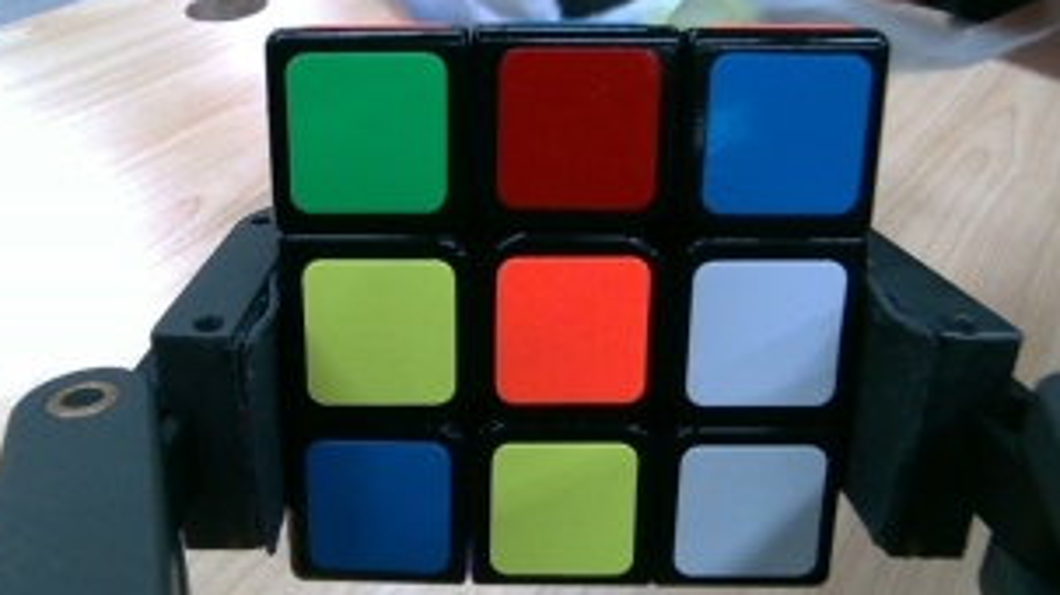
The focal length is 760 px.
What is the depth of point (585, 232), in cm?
8.0
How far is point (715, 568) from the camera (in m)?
0.085
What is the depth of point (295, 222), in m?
0.081
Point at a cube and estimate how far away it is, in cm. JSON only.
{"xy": [575, 330], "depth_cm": 8.1}
